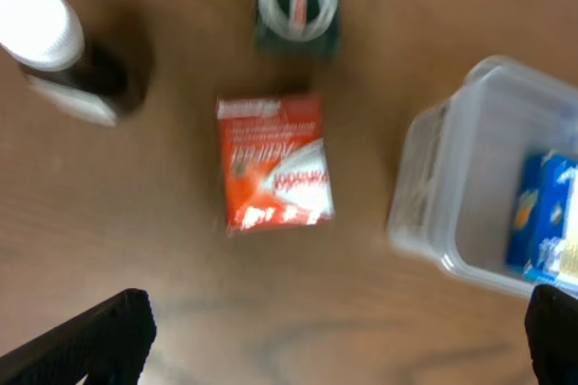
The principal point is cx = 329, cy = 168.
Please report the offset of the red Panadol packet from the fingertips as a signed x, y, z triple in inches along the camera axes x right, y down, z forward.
(-1.4, -1.4, 6.3)
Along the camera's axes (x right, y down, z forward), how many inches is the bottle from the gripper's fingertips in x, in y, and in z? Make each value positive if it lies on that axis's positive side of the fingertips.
(-4.7, -3.1, 3.4)
